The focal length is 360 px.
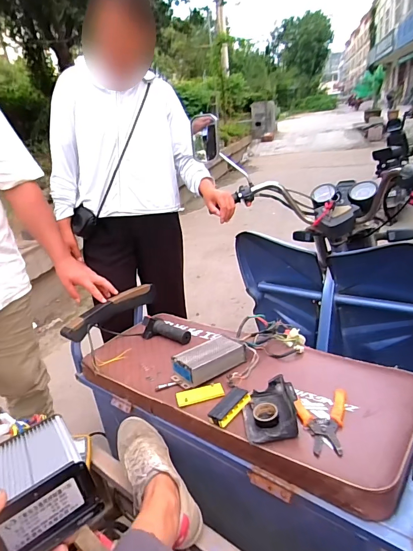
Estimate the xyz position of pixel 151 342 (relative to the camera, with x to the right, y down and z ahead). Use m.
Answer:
(-0.150, 0.182, 0.987)

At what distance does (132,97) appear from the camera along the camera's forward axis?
1.210 meters

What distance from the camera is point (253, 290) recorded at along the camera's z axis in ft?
4.568

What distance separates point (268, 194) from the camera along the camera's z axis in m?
1.209

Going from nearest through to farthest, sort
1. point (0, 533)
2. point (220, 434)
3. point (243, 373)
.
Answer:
point (0, 533)
point (220, 434)
point (243, 373)

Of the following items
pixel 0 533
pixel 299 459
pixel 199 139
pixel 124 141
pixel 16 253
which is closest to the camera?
pixel 0 533

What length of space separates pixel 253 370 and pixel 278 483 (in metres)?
0.246

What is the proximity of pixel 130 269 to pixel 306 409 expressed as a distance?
34.65 inches

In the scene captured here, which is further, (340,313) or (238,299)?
(238,299)

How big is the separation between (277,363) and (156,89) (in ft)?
3.288

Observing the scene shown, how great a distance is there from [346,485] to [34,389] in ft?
3.561

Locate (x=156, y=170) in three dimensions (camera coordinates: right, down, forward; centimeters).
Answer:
(-17.6, -36.6, 126.2)

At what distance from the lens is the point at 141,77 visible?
3.953ft

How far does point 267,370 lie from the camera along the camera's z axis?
0.794m

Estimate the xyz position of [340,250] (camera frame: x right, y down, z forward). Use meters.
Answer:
(0.437, -0.083, 1.178)

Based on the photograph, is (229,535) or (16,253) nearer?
(229,535)

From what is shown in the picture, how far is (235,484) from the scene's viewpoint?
2.196 ft

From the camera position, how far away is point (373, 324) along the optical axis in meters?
1.165

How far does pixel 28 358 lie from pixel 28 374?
54 millimetres

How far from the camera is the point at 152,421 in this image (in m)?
0.789

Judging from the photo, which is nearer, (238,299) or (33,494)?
(33,494)

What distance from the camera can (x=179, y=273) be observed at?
1432mm

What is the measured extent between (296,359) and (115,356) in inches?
17.68
